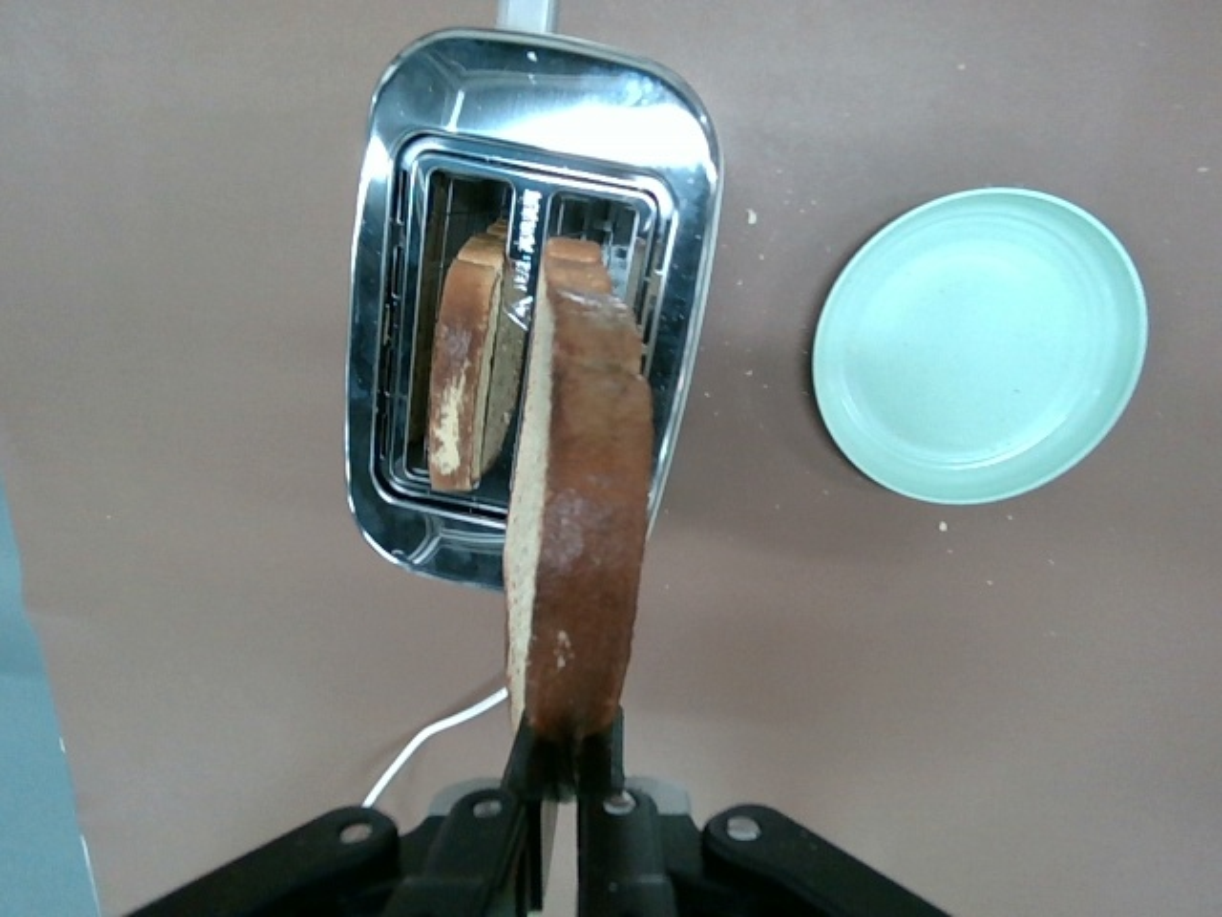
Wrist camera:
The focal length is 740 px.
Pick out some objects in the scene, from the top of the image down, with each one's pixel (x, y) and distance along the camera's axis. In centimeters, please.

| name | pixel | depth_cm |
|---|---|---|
| silver toaster | [539, 136] | 29.2 |
| mint green plate | [980, 344] | 47.5 |

